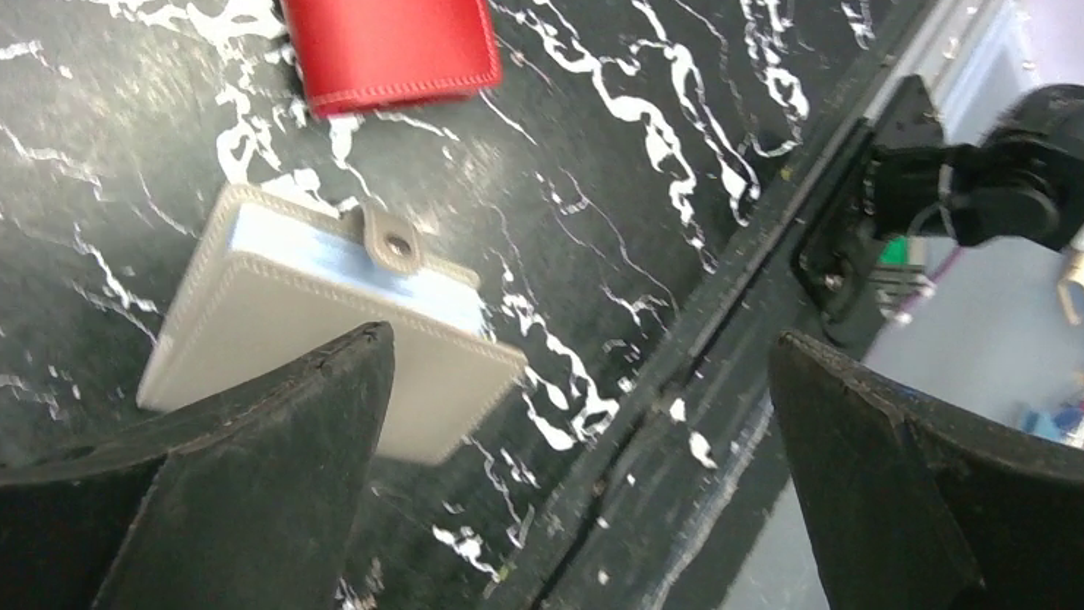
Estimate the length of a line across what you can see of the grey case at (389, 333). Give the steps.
Real span ≈ 12.2 cm
Edge pixels: (179, 291), (524, 360)
Span in the image = √((524 − 179)² + (360 − 291)²) = 352 px
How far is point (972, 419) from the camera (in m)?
0.091
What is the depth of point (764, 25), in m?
0.384
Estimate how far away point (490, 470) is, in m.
0.292
